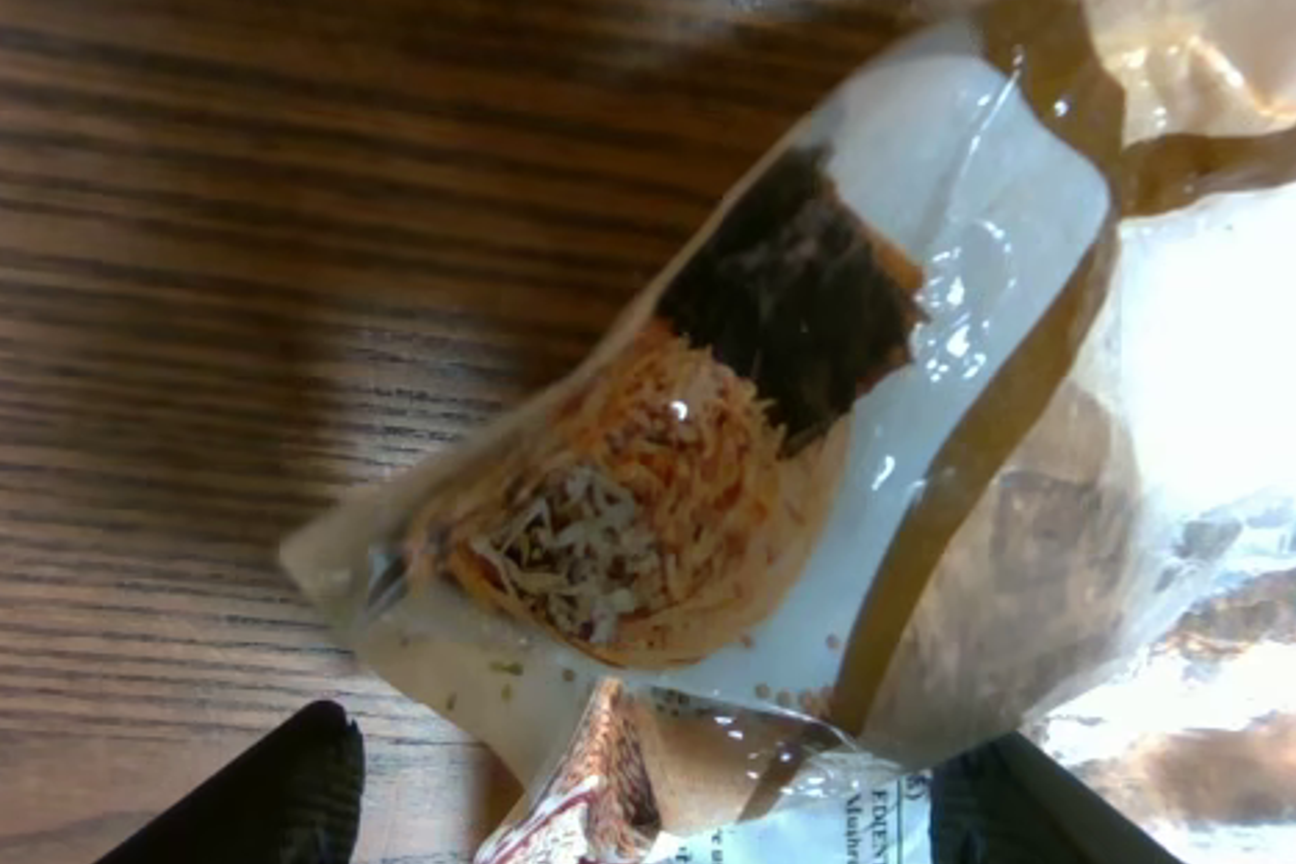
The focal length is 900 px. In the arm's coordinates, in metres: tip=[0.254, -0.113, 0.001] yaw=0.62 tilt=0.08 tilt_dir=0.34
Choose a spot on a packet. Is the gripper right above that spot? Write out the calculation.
Packet: pixel (1056, 375)
Spot straight below the gripper: (626, 753)
Error right in the picture: about 0.032 m
Error up in the picture: about 0.047 m
Picture right, in the arm's axes = (cos(yaw), sin(yaw)) = (cos(0.62), sin(0.62)) = (0.814, 0.581)
Picture up, in the arm's axes = (-sin(yaw), cos(yaw)) = (-0.581, 0.814)
Move = error right * picture right + error up * picture up = 0.032 * (0.814, 0.581) + 0.047 * (-0.581, 0.814) = (-0.001, 0.057) m
Target = tip + move = (0.254, -0.113) + (-0.001, 0.057) = (0.253, -0.056) m
Length of the move = sqrt((-0.001)^2 + 0.057^2) = 0.057 m
Lined up (within 0.02 m)? 0.057 >= 0.02, so no
